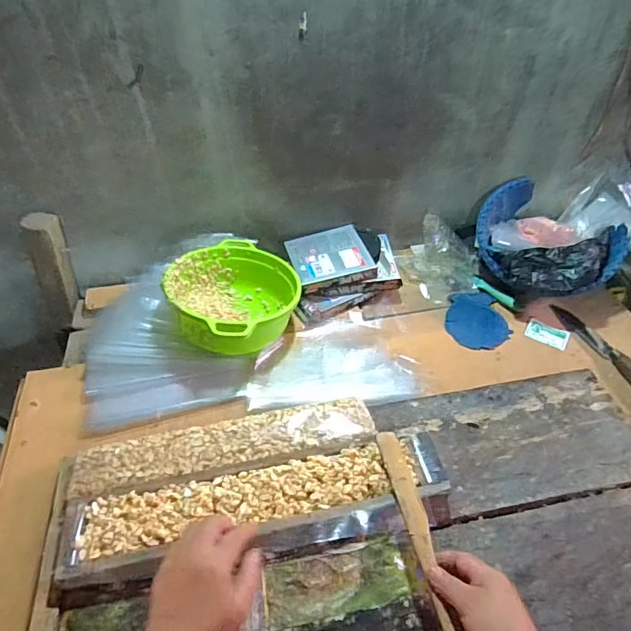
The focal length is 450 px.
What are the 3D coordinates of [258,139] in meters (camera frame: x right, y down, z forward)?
(-0.091, -0.278, 0.716)

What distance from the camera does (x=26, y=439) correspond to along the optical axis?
2.004 ft

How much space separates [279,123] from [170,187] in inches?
8.16

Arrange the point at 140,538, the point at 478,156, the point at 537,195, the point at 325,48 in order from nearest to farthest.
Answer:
the point at 140,538 < the point at 325,48 < the point at 478,156 < the point at 537,195

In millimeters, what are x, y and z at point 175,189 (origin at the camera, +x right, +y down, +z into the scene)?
(-232, -209, 751)

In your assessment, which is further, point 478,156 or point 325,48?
point 478,156

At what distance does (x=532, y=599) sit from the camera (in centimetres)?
47.6

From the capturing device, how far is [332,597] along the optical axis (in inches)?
18.63

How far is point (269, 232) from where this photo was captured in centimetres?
85.9

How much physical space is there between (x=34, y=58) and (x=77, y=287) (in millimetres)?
386

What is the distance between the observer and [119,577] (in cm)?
46.1

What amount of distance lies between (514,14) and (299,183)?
0.394 metres

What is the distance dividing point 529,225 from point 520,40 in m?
0.339

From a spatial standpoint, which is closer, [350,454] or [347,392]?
[350,454]

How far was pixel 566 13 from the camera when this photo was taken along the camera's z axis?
2.173 ft

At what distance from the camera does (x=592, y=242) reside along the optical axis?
0.767m

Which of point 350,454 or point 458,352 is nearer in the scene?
point 350,454

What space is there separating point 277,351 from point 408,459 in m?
0.282

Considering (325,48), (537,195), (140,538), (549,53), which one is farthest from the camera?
(537,195)

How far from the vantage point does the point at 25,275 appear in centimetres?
84.4

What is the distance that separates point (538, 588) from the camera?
482mm

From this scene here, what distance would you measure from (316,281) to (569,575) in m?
0.522

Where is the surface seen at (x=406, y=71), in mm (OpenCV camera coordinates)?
(136, -367, 683)
